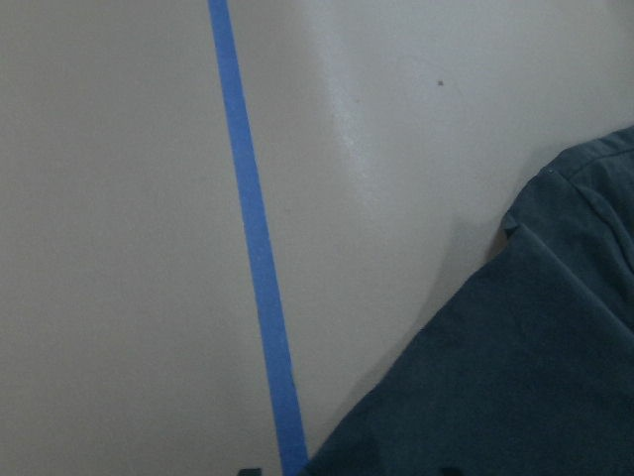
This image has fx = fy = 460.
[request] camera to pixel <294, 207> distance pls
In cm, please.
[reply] I'd say 20.7 cm.
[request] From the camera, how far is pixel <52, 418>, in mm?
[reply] Roughly 150 mm from the viewpoint.
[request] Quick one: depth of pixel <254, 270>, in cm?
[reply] Roughly 19.0 cm from the viewpoint.
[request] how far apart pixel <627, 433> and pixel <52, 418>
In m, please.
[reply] It comes to 0.230 m.
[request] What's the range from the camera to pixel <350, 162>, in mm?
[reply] About 226 mm from the camera.
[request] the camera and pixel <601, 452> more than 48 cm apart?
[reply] No
